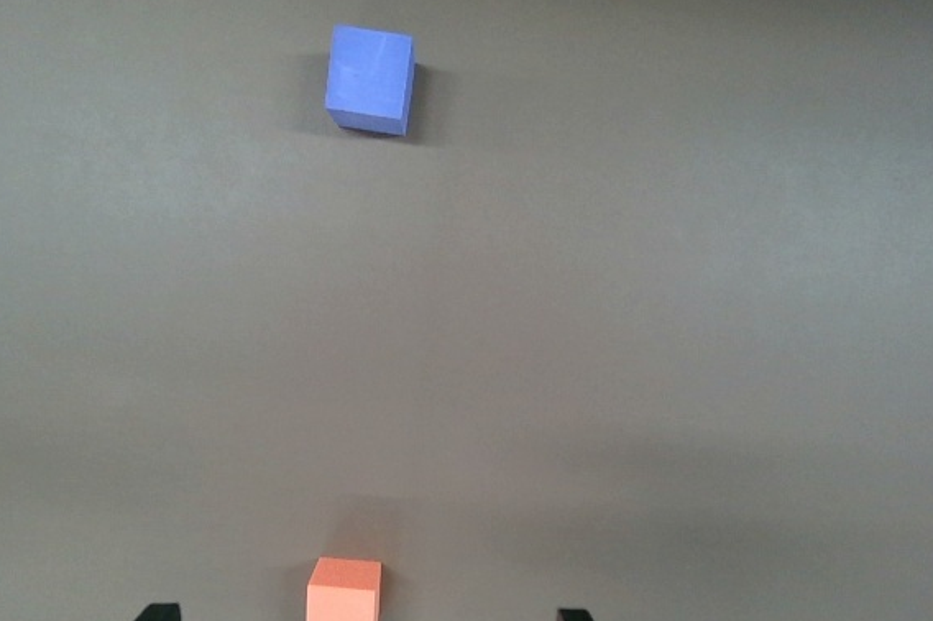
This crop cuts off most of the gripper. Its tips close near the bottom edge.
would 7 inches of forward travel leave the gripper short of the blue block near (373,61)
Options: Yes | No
Yes
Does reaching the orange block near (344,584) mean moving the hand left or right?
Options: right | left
left
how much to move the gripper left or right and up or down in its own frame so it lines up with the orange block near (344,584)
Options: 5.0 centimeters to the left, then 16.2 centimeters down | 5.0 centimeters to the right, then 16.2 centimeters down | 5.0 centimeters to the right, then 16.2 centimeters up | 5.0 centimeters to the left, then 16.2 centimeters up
5.0 centimeters to the left, then 16.2 centimeters down
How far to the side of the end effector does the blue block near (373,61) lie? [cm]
1.8 centimeters to the left
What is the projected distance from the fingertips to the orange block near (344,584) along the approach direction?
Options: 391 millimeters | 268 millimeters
391 millimeters
